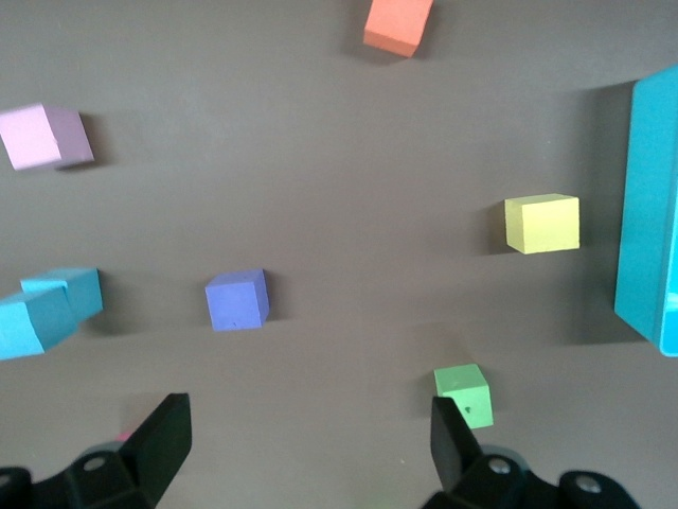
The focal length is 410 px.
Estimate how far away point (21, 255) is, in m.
0.569
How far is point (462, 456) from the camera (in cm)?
11.3
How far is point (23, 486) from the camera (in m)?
0.102
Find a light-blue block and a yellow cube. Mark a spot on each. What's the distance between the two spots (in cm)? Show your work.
Light-blue block: at (36, 318), depth ≈ 45.8 cm
Yellow cube: at (542, 223), depth ≈ 47.1 cm
Difference across the image ≈ 58.7 cm
Depth difference = 47.1 - 45.8 = 1.3 cm
Distance = √(difference across the image² + depth difference²) = √(58.7² + 1.3²) = 58.7 cm
